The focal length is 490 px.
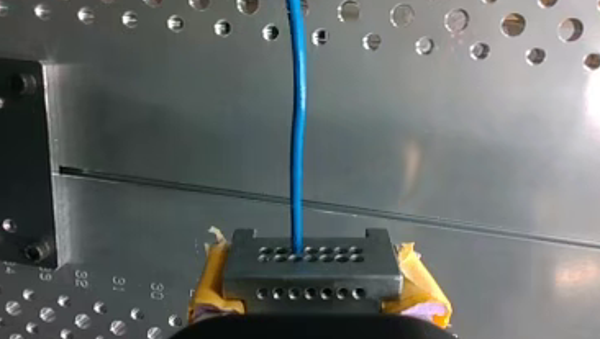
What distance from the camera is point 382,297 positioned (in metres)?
0.111

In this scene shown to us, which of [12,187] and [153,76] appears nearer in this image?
[153,76]

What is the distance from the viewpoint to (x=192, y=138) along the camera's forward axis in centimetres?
21.7

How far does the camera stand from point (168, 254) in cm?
23.4

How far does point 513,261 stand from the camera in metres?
0.205

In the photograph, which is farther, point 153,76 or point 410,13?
point 153,76

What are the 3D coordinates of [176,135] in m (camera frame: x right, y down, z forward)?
(-0.054, -0.015, 0.217)

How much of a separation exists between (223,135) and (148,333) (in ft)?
0.368

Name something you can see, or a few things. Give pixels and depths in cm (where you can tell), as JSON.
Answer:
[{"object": "blue cable", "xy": [297, 136]}, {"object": "black screwed plate", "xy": [2, 154], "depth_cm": 23.1}]

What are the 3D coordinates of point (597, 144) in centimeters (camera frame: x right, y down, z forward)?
(11.3, -0.9, 18.8)

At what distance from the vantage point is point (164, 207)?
0.746 ft

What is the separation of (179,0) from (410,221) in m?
0.131

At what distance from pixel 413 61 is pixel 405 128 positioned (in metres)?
0.026

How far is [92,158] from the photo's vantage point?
8.97 inches

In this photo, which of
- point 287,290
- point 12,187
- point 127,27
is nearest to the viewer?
point 287,290

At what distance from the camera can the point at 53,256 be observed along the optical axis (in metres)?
0.240

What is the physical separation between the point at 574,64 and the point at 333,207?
10.6cm

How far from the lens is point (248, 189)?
0.218 m
